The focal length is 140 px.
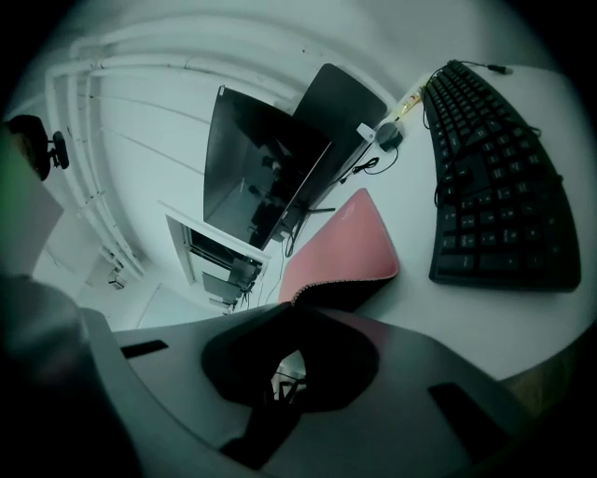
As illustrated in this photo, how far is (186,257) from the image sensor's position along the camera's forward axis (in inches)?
71.75

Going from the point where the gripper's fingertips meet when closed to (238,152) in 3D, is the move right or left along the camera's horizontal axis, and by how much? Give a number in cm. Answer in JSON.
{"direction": "left", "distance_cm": 17.8}

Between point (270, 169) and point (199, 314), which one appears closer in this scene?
point (270, 169)

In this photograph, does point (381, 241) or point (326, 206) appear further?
point (326, 206)

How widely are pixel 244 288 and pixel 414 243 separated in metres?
1.622

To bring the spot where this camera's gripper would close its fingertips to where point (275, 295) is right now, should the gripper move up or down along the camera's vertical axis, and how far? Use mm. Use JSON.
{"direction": "down", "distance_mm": 208}

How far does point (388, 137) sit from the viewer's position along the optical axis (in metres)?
0.244

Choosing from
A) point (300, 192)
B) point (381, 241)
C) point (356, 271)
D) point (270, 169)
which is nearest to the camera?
point (381, 241)

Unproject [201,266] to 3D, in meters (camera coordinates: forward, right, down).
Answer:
(1.983, -1.500, 0.506)

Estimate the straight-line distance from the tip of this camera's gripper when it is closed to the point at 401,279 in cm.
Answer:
14.9

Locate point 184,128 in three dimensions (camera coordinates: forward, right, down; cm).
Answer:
(53.0, -60.2, -57.2)

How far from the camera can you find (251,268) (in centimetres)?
117.7

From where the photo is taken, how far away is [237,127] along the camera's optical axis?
337mm

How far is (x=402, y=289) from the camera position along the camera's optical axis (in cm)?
14.4

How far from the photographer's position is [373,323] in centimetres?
6.2

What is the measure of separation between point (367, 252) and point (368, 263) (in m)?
0.022

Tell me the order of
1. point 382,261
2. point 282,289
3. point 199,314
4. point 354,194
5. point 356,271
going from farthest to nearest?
point 199,314 > point 282,289 > point 354,194 > point 356,271 > point 382,261

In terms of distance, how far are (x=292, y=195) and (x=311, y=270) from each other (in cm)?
26.2

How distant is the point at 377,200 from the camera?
263 mm

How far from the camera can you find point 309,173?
41.6cm

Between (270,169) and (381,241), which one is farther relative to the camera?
(270,169)

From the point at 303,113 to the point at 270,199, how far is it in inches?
12.51

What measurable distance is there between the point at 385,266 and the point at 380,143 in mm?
276

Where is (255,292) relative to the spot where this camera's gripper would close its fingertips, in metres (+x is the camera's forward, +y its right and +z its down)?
(0.924, -0.312, 0.397)

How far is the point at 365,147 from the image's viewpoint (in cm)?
40.0

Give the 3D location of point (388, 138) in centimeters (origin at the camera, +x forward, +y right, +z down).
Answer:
(24.5, 20.4, -21.3)

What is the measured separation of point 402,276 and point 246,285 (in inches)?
61.53
